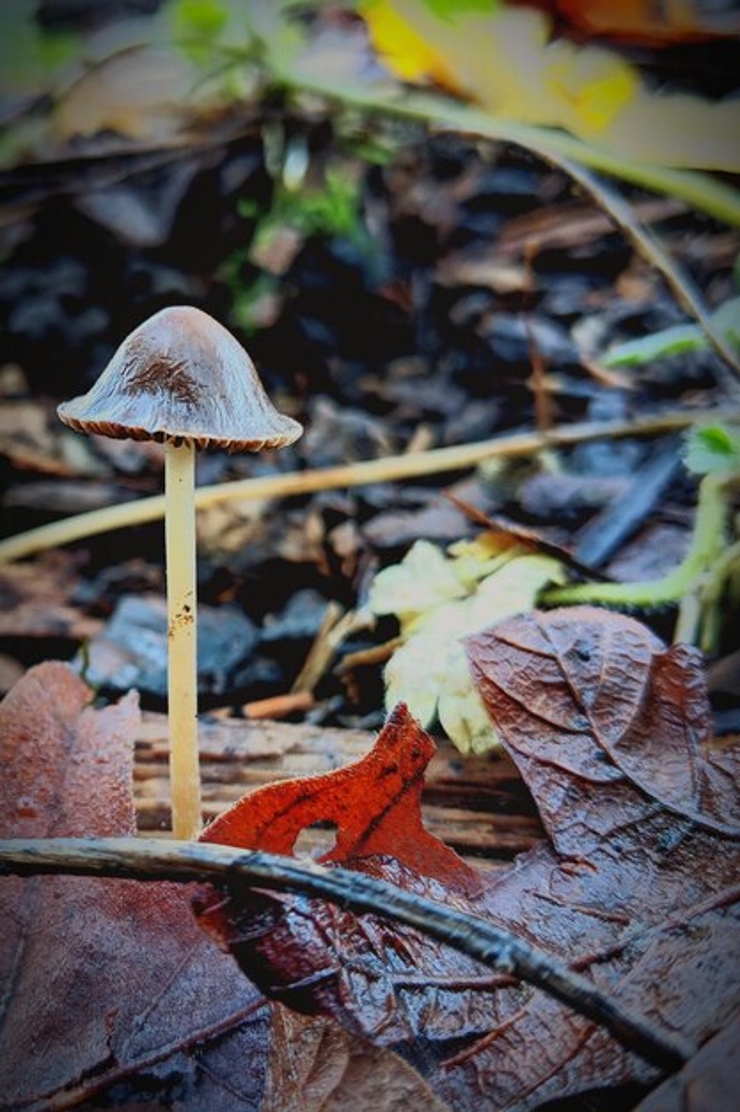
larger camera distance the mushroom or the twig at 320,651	the twig
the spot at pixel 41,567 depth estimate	20.6 centimetres
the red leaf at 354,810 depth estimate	12.4 centimetres
